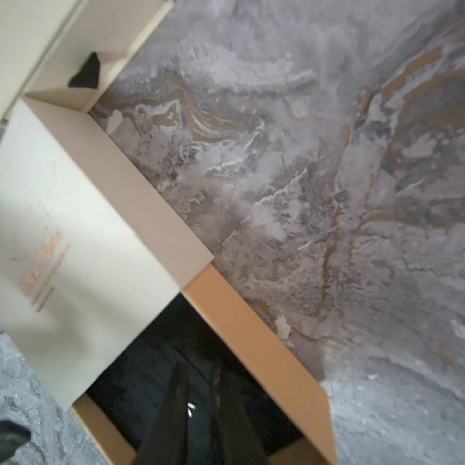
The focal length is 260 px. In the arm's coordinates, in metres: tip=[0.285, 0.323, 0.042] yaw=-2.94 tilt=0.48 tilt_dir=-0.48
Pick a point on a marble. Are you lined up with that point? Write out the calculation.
Marble: pixel (362, 142)
Going straight down, the gripper lands at: (211, 362)
Gap right in the image ≈ 0.047 m
Gap up in the image ≈ 0.078 m
Image right, in the arm's axes = (cos(yaw), sin(yaw)) = (cos(-2.94), sin(-2.94)) = (-0.980, -0.200)
Image up, in the arm's axes = (-sin(yaw), cos(yaw)) = (0.200, -0.980)
Move = gap right × image right + gap up × image up = 0.047 × (-0.980, -0.200) + 0.078 × (0.200, -0.980) = (-0.030, -0.086) m
Goal = tip + move = (0.285, 0.323) + (-0.030, -0.086) = (0.255, 0.237) m
Length of the move = √((-0.030)² + (-0.086)²) = 0.091 m
Lined up (within 0.02 m)? 0.091 ≥ 0.02, so no
